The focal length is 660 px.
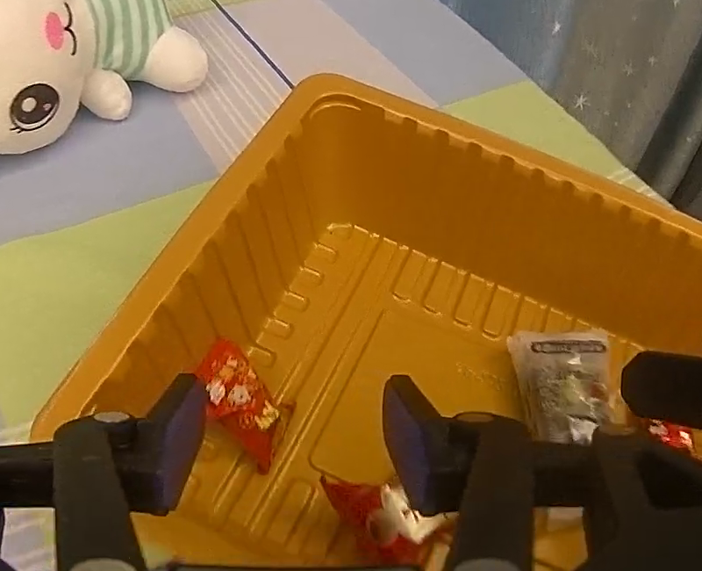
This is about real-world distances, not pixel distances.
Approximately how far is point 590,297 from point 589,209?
4.7 centimetres

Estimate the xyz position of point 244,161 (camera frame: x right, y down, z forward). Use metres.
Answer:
(-0.043, -0.050, 0.257)

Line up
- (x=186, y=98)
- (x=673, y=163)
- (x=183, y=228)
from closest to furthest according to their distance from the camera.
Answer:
(x=183, y=228) → (x=186, y=98) → (x=673, y=163)

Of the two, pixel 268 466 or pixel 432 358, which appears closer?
pixel 268 466

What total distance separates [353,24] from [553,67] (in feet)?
1.562

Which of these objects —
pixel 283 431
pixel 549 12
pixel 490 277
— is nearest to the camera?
pixel 283 431

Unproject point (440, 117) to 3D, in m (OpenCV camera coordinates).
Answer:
(0.041, -0.075, 0.288)

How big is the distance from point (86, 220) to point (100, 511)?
27.1 cm

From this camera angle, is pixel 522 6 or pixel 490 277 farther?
pixel 522 6

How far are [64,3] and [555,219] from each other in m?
0.272

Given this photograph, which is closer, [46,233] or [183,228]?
[183,228]

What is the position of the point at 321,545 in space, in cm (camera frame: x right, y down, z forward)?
(-1.0, 9.9, 23.5)

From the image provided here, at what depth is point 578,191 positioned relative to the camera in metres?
0.275

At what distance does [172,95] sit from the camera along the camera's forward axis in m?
0.382

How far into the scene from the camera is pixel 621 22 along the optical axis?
1.046 m

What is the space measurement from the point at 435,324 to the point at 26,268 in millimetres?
198

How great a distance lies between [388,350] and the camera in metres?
0.290

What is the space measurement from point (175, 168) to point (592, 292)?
227 mm

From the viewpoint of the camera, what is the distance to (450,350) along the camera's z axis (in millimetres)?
294

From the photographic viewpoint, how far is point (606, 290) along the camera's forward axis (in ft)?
0.976

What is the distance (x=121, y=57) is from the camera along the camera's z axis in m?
0.347

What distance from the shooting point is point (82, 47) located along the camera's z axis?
316 mm

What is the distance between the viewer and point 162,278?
22.0 cm
